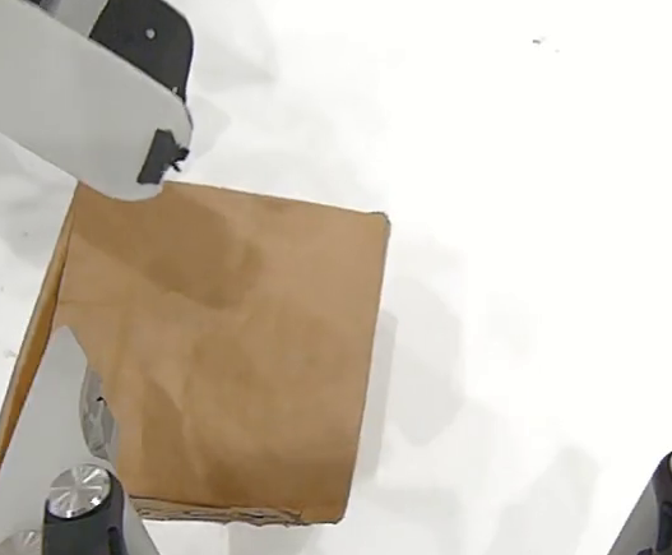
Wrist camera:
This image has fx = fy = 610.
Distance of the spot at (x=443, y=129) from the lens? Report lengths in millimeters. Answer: 273
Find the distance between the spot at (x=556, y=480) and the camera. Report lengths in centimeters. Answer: 22.9
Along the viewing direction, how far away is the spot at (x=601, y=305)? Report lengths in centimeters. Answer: 25.2
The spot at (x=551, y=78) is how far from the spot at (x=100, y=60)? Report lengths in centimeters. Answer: 22.6
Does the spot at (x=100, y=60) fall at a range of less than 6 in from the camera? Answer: Yes
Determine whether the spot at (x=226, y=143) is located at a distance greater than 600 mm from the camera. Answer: No
